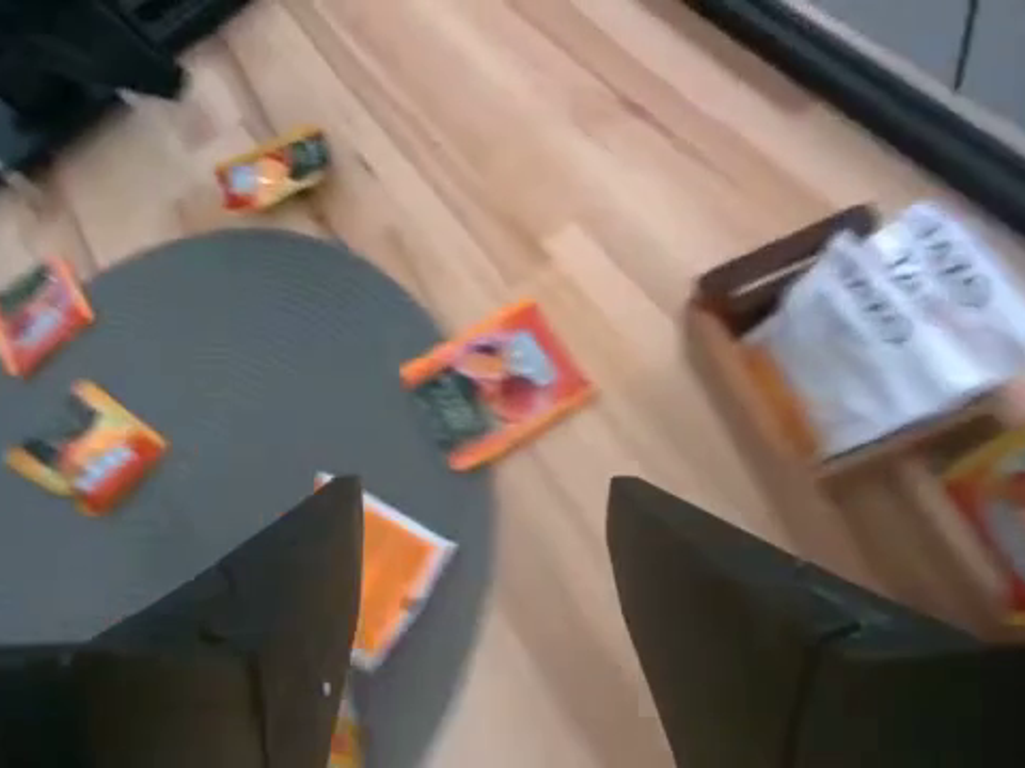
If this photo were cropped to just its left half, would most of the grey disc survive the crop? Yes.
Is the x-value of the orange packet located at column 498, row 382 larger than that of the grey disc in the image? Yes.
